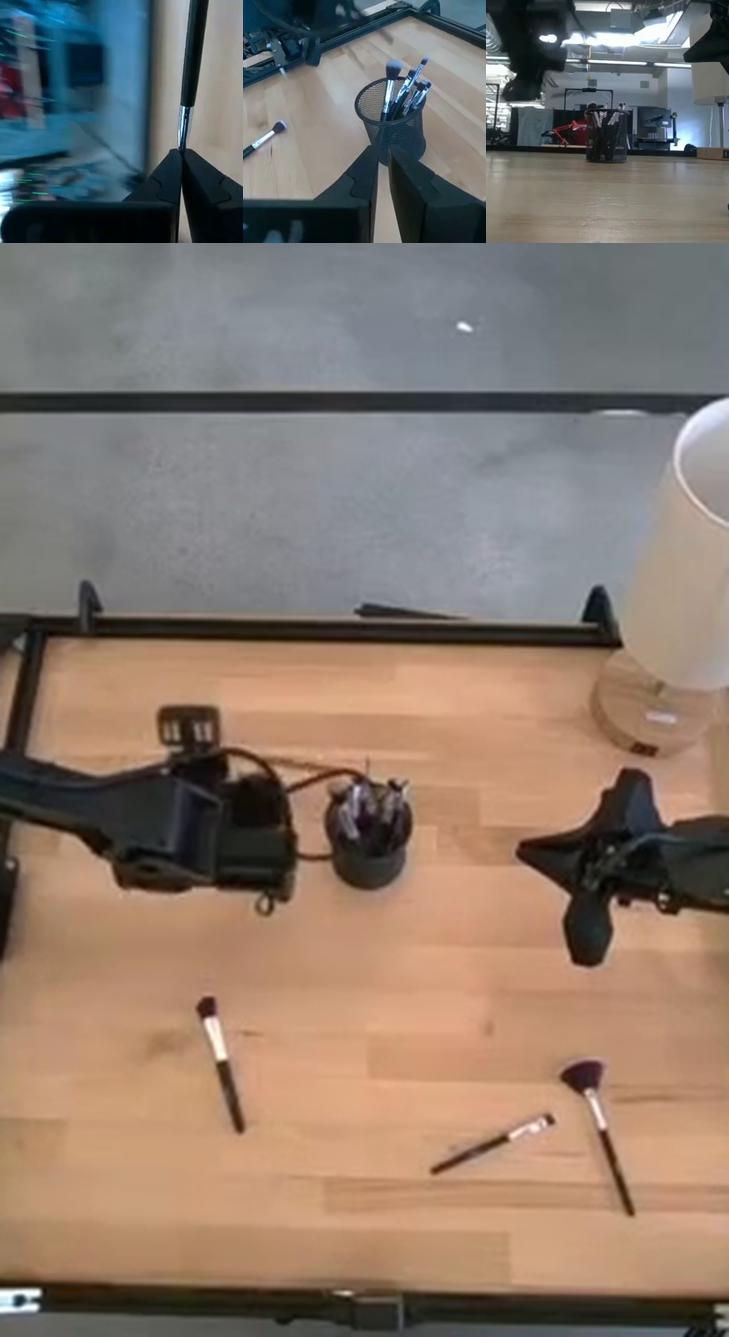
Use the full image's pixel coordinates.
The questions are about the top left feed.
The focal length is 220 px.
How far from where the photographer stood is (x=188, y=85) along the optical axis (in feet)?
0.289

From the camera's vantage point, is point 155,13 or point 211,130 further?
point 155,13

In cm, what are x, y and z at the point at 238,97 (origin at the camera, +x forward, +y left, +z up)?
(22.0, -12.7, 2.6)

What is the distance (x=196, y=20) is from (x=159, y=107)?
0.283 m

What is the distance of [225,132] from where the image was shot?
0.243 m

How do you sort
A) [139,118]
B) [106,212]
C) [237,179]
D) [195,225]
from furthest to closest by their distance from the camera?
[139,118] > [237,179] > [195,225] > [106,212]

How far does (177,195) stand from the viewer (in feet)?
0.204

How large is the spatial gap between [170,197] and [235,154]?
0.696ft

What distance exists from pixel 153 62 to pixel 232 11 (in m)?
0.155

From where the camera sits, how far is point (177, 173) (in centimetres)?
7.6

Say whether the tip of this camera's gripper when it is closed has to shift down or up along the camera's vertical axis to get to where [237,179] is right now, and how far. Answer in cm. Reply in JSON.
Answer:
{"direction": "down", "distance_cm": 4.9}

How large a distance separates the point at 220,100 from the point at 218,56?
0.166ft

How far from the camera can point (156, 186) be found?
0.220 ft

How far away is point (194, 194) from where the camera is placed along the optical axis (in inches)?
3.03

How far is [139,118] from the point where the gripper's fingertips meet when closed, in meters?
0.289

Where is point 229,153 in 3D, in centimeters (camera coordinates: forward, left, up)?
(24.3, -12.8, -3.8)

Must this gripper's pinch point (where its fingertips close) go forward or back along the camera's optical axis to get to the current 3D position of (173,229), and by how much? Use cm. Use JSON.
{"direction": "back", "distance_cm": 6.9}

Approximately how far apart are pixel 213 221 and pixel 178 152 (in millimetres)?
43

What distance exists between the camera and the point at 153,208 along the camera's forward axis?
35mm

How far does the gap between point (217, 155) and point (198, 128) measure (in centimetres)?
4.5

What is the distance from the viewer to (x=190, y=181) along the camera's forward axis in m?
0.081

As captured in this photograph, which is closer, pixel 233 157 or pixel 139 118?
pixel 233 157

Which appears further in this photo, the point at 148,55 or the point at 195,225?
the point at 148,55

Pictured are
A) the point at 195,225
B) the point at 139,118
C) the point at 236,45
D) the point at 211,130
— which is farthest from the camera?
the point at 139,118

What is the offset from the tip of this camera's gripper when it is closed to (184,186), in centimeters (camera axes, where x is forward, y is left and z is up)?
(-1.8, 0.3, -0.7)

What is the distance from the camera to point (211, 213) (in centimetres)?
5.8

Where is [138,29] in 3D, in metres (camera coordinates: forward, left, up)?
(0.355, -0.028, 0.148)
